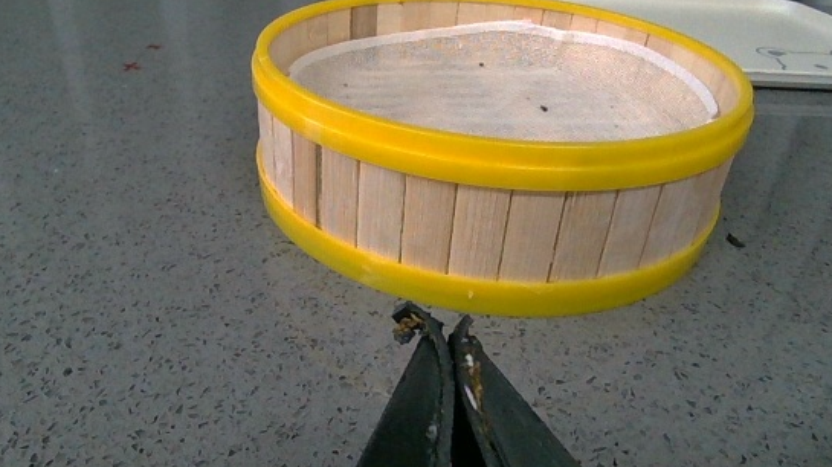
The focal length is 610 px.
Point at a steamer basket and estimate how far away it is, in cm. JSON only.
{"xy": [445, 219], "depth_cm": 20.7}
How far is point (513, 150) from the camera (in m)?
0.190
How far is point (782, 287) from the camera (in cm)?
24.4
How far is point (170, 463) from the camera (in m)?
0.164
